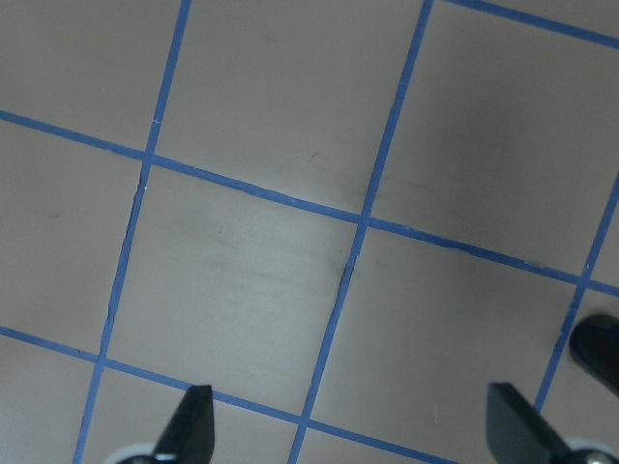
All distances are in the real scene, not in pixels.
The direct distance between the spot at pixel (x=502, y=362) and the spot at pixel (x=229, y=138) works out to 38.1 cm.
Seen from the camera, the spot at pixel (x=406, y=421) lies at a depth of 49.8 cm.
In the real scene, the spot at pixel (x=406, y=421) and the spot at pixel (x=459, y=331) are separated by 11.9 cm, point to point.
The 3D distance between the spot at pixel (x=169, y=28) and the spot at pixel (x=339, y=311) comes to 34.9 cm.
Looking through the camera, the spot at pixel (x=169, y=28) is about 46.5 cm away.
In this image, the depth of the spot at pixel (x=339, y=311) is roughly 48.8 cm.
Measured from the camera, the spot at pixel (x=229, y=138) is 47.4 cm away.
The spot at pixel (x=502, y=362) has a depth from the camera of 48.6 cm.
